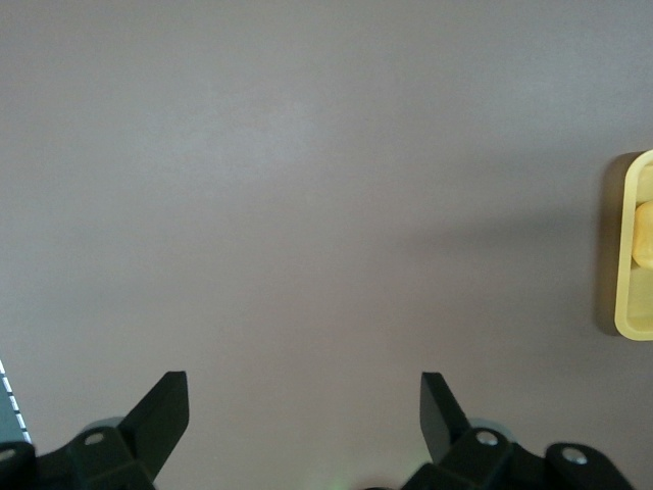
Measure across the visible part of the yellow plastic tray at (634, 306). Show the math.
Real span ~ 24.9 cm
Edge pixels: (634, 160), (634, 339)
Span in pixels = 339 - 160 = 179 px
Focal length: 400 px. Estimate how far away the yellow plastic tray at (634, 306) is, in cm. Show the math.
Distance from the camera = focal length * real span / span in pixels = 400 * 24.9 / 179 = 55.6 cm
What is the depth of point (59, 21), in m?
0.567
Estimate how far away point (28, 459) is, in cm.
10.3
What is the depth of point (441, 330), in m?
0.608
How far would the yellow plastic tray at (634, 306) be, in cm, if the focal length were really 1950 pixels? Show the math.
Distance from the camera = focal length * real span / span in pixels = 1950 * 24.9 / 179 = 271.3 cm
